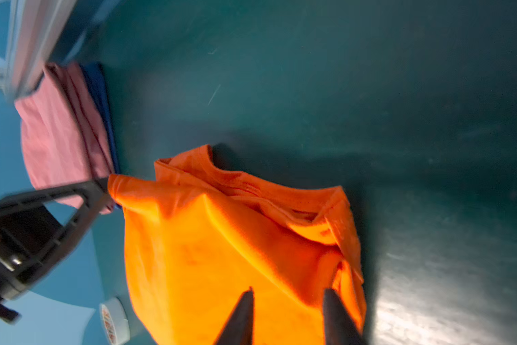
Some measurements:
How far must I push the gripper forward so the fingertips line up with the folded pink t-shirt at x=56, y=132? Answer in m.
Roughly 0.279m ahead of the tips.
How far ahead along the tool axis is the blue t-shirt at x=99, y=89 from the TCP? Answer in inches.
The blue t-shirt at x=99, y=89: 12.2in.
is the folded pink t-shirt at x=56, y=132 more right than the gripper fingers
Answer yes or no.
no
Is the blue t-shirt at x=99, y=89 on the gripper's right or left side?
The answer is left.
